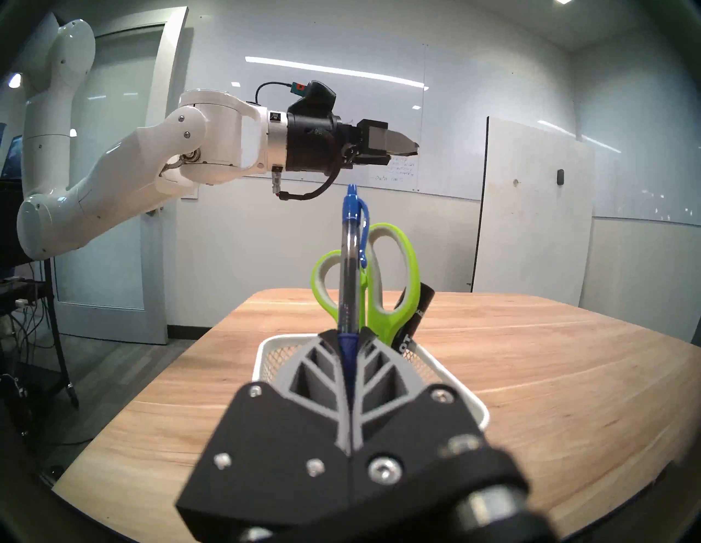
Prompt: What distance separates the surface at (121,380) from the camera in feet?
Response: 4.3

Prompt: What distance is there between the surface at (103,117) and the surface at (411,185) in feet?
Response: 7.8

Prompt: How much farther from the camera is the surface at (411,185) than the surface at (419,399) in feet?
Response: 6.4

Prompt: What distance separates the surface at (173,248) from the camera in feet?
Response: 5.9

Prompt: Range to the surface at (216,244) in feet?
Response: 6.1

